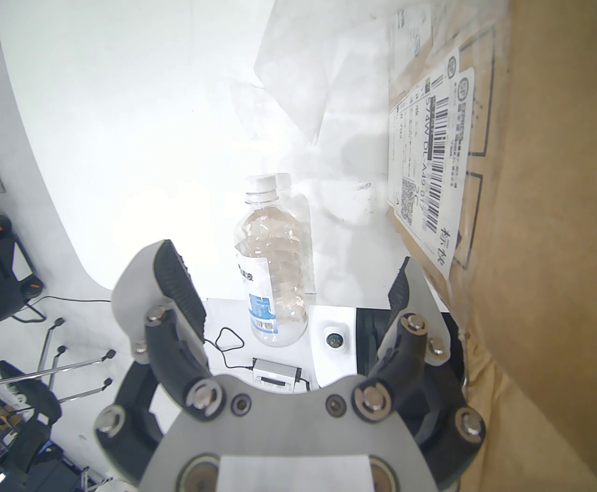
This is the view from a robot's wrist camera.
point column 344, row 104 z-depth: 7.6 in
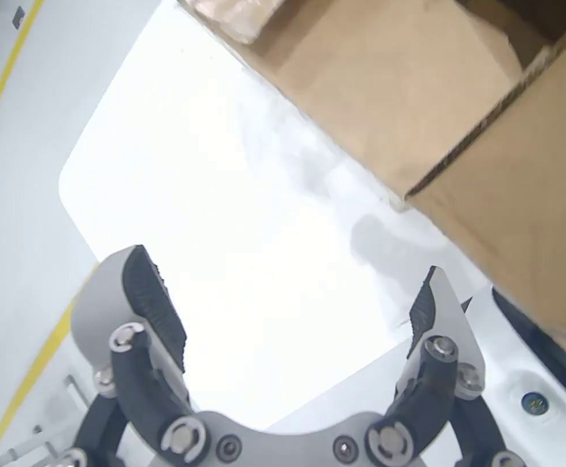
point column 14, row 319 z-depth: 67.0 in
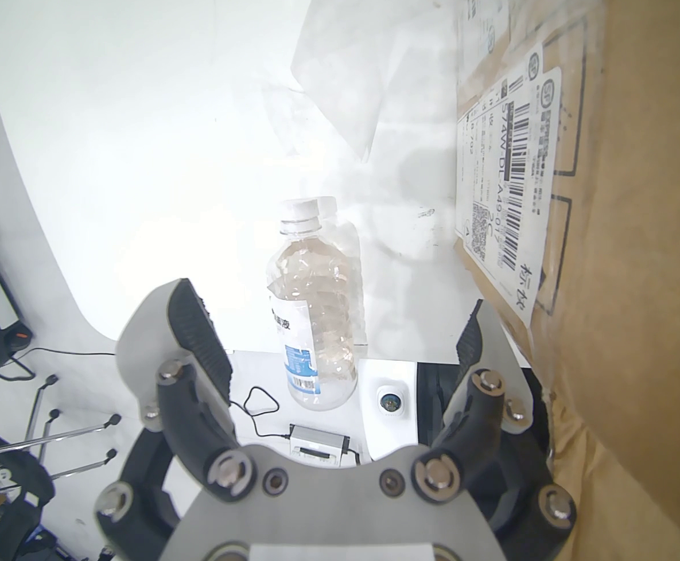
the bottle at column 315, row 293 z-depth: 8.3 in
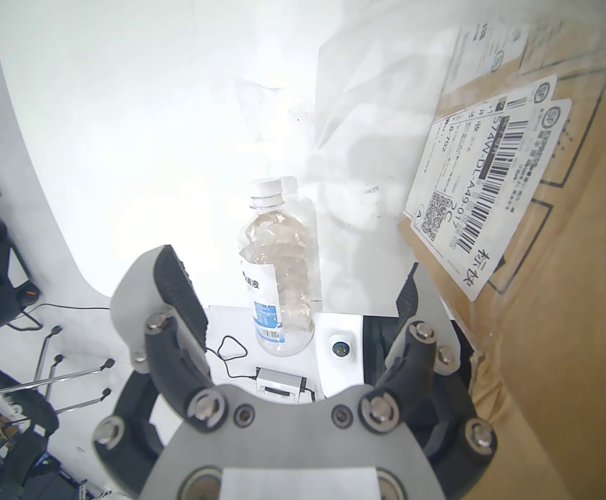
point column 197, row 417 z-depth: 2.1 in
